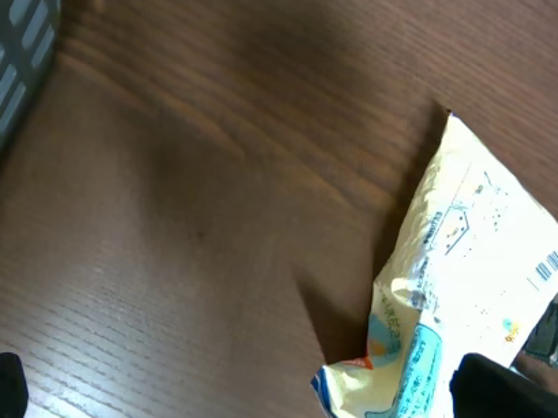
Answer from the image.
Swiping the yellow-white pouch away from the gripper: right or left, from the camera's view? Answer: right
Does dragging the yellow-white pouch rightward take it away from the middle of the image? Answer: yes
